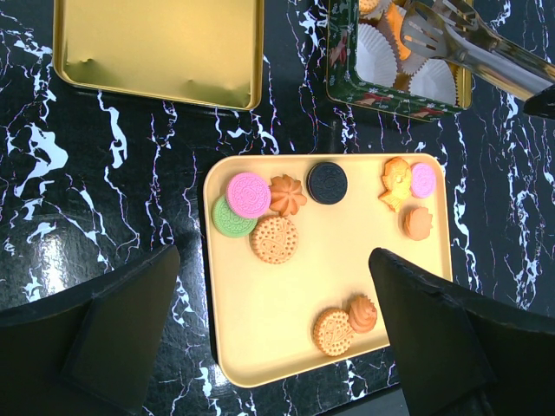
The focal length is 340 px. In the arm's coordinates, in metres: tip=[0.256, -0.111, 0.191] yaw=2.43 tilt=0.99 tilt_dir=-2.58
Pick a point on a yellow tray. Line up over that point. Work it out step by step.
Yellow tray: at (269, 305)
Spot straight below the gripper: (196, 241)
Gap right in the image ≈ 0.073 m
Gap up in the image ≈ -0.064 m
Image right, in the arm's axes = (cos(yaw), sin(yaw)) = (cos(2.43), sin(2.43)) = (-0.757, 0.653)
Image up, in the arm's axes = (-sin(yaw), cos(yaw)) = (-0.653, -0.757)
Move = gap right · image right + gap up · image up = 0.073 · (-0.757, 0.653) + (-0.064) · (-0.653, -0.757) = (-0.013, 0.096) m
Target = tip + move = (0.256, -0.111) + (-0.013, 0.096) = (0.243, -0.015) m
Length of the move = √((-0.013)² + 0.096²) = 0.097 m
Already lined up (within 0.02 m)? 0.097 ≥ 0.02, so no
